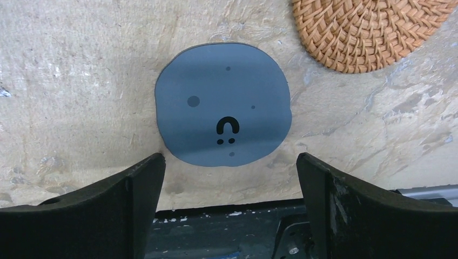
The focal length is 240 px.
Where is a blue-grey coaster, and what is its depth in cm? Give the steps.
Pixel: (221, 93)
Endpoints: (156, 110), (289, 99)
Size in the image = √((289 − 156)² + (110 − 99)²) = 133 px
Real size ≈ 8.0 cm
Distance from the camera = focal length × real size / size in the image = 240 × 8.0 / 133 = 14.4 cm
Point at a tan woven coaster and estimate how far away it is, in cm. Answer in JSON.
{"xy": [359, 33], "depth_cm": 12.6}
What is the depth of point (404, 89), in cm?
16.3
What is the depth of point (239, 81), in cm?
13.1
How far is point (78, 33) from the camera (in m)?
0.10
